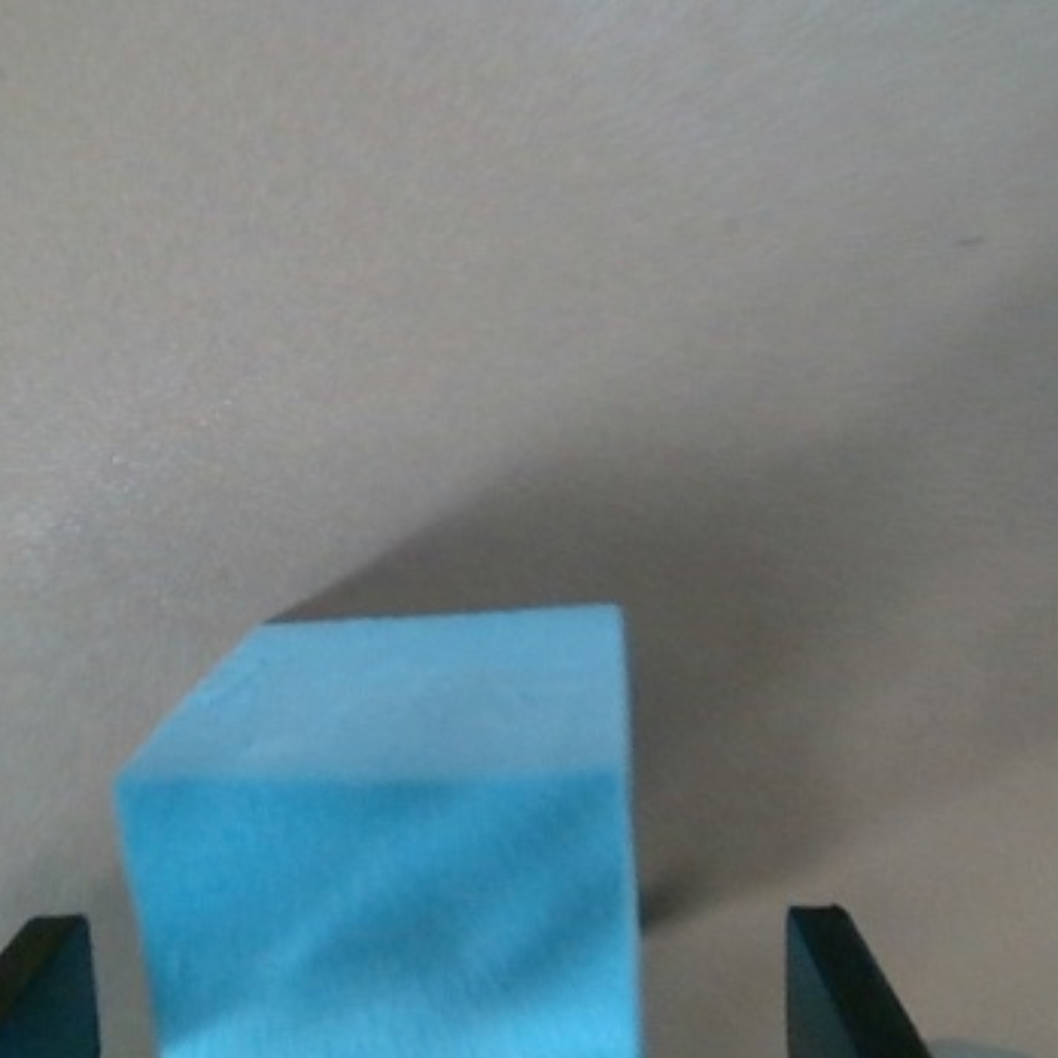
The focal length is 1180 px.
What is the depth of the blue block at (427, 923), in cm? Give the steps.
True span ≈ 5.4 cm
Edges: (145, 938), (633, 913)
Span in the image = √((633 − 145)² + (938 − 913)²) = 489 px
Depth = focal length × true span ÷ span in the image = 1180 × 5.4 ÷ 489 = 13.0 cm
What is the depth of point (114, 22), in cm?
17.0
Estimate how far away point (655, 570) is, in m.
0.180
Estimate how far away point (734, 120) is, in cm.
16.5
